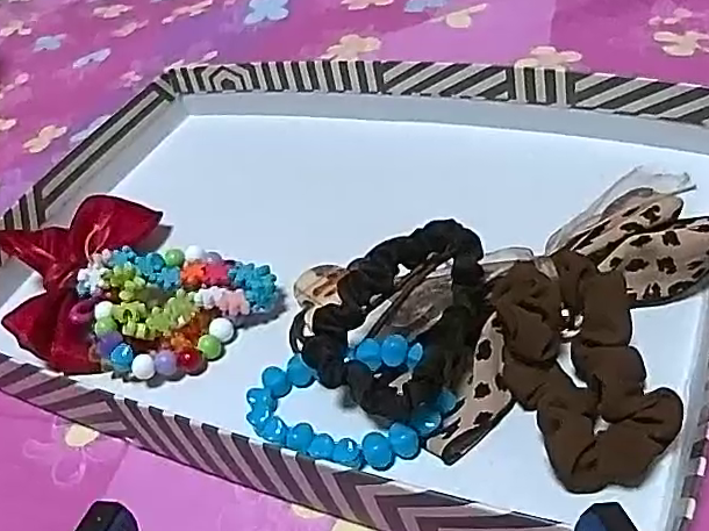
With depth measured from the camera, does `depth(the red velvet bow) > depth(the brown scrunchie at (638, 418))` hold?
A. no B. yes
B.
If sunlight bounced off a mirror at the red velvet bow and landed on the black scrunchie at (322, 339), which way in the frame would the reflected light travel, left or right?
A. left B. right
B.
To slide the brown scrunchie at (638, 418) until it touches the red velvet bow, which way, left or right, must the brown scrunchie at (638, 418) be pushed as seen in the image?
A. right B. left
B.
If some code reports x(the black scrunchie at (322, 339)) < x(the brown scrunchie at (638, 418)) for this photo, which way across the image, right or left, does its x-axis run?
A. left B. right
B.
Ranking the objects by how close they appear to the image's bottom edge, closest first, does the red velvet bow rank above the brown scrunchie at (638, 418)?
A. yes B. no
B.
